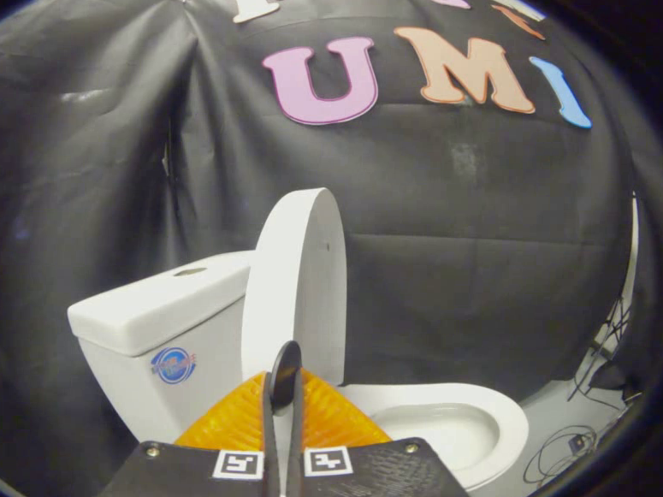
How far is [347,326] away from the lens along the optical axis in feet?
2.405

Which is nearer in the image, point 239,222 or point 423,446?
point 423,446

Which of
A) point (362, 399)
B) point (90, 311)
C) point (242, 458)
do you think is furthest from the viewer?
point (362, 399)

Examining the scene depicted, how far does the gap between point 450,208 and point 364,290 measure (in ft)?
1.071

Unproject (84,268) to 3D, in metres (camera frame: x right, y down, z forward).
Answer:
(-0.439, 0.031, 0.360)

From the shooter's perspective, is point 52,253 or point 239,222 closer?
point 52,253

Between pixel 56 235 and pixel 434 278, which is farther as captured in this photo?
pixel 434 278

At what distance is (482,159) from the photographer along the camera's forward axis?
0.629m

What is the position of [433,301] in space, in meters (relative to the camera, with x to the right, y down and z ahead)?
(0.267, 0.149, 0.681)

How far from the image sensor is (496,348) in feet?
2.134

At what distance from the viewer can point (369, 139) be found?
68.2 cm

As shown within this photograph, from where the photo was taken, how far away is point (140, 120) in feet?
1.556

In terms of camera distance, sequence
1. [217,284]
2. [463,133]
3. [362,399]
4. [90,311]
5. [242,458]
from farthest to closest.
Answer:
[463,133] → [362,399] → [217,284] → [90,311] → [242,458]

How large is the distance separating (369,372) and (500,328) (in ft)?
1.314

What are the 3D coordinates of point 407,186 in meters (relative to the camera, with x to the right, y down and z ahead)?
(0.195, -0.178, 0.676)

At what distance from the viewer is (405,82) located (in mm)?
632

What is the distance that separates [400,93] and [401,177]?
0.924ft

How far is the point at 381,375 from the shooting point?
727mm

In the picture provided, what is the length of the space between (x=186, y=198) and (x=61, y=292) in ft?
1.371

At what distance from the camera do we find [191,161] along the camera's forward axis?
0.643 metres

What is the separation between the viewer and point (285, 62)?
2.253ft

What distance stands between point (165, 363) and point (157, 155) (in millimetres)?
634

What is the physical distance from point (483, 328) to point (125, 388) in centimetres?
78.1
